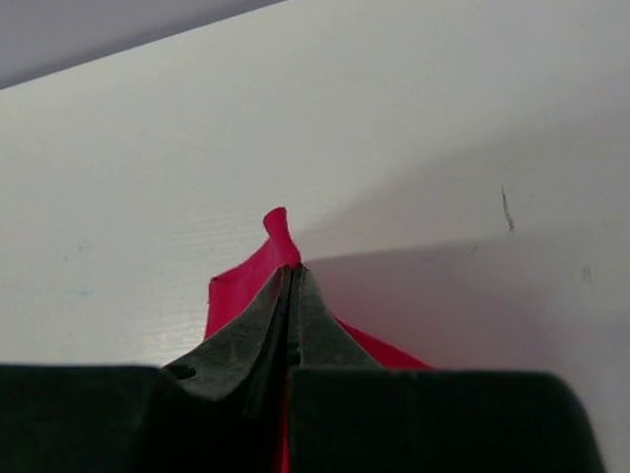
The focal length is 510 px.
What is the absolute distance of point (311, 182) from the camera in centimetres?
30.4

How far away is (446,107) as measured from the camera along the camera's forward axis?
0.286 meters

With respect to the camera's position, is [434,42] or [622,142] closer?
[622,142]

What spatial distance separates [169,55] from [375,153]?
17.1 centimetres

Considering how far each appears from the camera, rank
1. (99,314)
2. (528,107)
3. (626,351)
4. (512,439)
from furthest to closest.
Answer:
(99,314) > (528,107) > (626,351) > (512,439)

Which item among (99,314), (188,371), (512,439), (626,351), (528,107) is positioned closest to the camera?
(512,439)

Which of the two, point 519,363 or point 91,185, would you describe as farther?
point 91,185

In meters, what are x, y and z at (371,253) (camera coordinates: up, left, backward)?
(-0.009, -0.032, -0.287)

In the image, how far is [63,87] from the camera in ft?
1.249

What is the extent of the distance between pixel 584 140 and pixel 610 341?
0.103 meters

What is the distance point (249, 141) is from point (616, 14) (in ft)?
0.725

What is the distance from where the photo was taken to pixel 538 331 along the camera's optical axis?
0.834 feet

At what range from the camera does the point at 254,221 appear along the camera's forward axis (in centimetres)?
31.2

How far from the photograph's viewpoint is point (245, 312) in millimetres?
108

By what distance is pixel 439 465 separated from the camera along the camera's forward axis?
1.20 inches

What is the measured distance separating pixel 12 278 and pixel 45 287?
3.4 centimetres

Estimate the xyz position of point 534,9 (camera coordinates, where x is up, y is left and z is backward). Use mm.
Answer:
(129, -125, -280)

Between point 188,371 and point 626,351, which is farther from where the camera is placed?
point 626,351

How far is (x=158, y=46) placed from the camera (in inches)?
14.12

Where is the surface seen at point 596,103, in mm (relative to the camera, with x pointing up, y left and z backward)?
(70, -148, -263)

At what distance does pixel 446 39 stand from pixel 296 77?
94mm

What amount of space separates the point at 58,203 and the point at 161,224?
0.093 metres

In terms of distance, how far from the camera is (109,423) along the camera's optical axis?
1.26 inches
